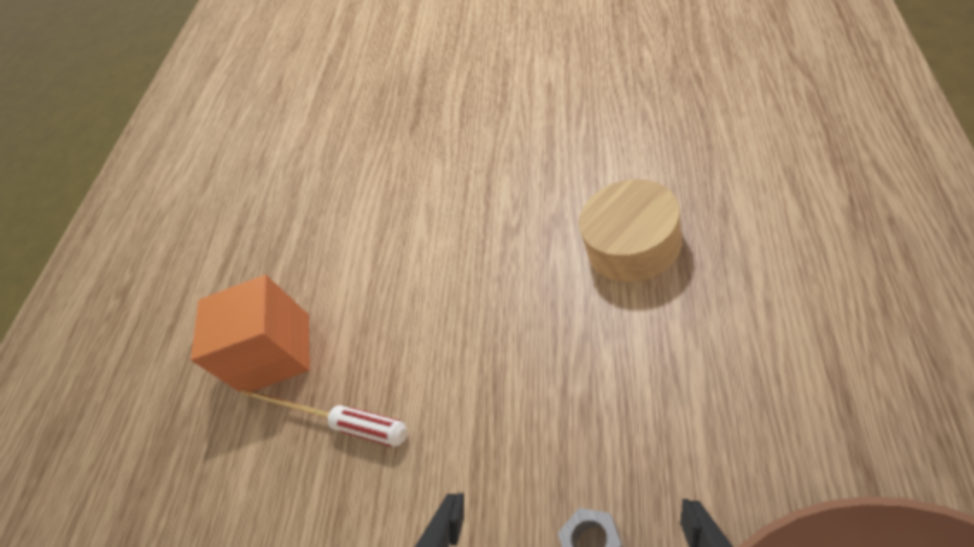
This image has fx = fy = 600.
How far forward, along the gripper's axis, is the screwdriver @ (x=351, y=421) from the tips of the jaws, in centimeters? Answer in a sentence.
Counting only the direction the gripper points, the screwdriver @ (x=351, y=421) is ahead of the jaw tips by 14.9 centimeters.
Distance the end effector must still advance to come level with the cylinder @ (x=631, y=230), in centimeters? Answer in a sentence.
The cylinder @ (x=631, y=230) lies ahead of the gripper tips, along the gripper axis, by 18.4 centimeters.
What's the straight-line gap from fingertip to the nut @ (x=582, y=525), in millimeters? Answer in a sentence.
Measured from the fingertips, the nut @ (x=582, y=525) is 105 millimeters away.
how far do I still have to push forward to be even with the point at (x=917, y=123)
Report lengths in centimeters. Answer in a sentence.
Depth-wise, along the approach, the point at (x=917, y=123) lies in front of the fingers by 22.4 centimeters.
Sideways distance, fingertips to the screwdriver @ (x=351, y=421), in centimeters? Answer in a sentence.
In the left-right direction, the screwdriver @ (x=351, y=421) is displaced from the claw by 11.8 centimeters to the left.
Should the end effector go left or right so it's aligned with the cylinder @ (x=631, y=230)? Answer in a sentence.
To reach the cylinder @ (x=631, y=230), the hand has to go right.
